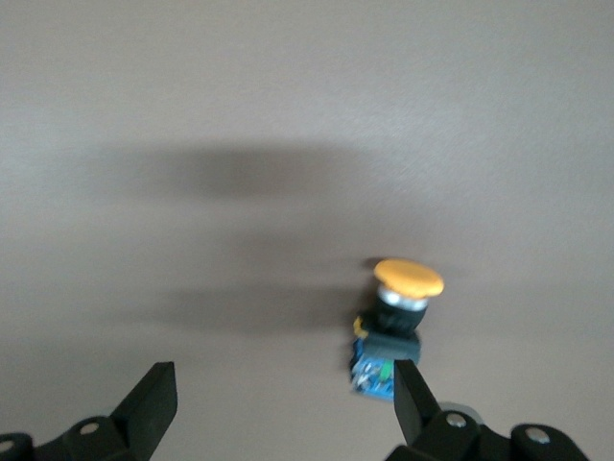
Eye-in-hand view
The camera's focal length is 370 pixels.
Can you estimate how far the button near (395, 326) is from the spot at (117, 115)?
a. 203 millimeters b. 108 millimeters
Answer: a
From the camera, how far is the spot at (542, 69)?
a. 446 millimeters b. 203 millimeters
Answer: b
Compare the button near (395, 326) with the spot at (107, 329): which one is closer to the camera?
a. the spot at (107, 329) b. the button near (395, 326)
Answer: b
